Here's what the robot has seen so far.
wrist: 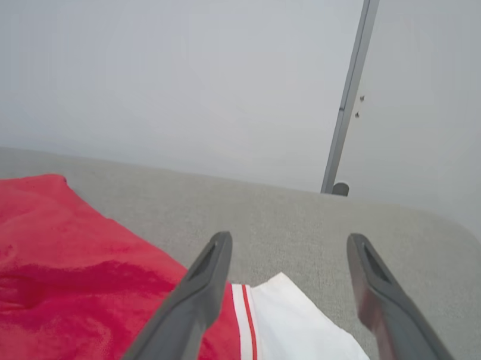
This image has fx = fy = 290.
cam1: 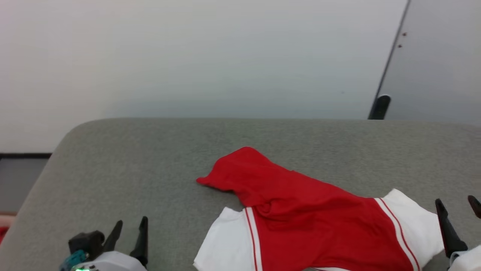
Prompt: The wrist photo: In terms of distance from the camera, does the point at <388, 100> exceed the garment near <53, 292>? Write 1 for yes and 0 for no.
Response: 1

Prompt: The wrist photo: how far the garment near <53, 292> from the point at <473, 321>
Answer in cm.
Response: 42.7 centimeters.

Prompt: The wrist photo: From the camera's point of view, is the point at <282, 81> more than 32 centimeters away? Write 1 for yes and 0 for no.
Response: 1

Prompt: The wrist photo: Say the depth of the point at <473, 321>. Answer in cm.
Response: 28.9 centimeters.

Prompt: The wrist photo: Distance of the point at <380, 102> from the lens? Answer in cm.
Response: 65.1 centimeters.

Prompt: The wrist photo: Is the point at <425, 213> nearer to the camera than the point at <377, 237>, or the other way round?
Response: The point at <377, 237>.

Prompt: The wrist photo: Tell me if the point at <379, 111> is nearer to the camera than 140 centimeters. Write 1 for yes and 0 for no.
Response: 1

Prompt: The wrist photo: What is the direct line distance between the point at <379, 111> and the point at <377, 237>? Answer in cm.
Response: 38.4 centimeters.

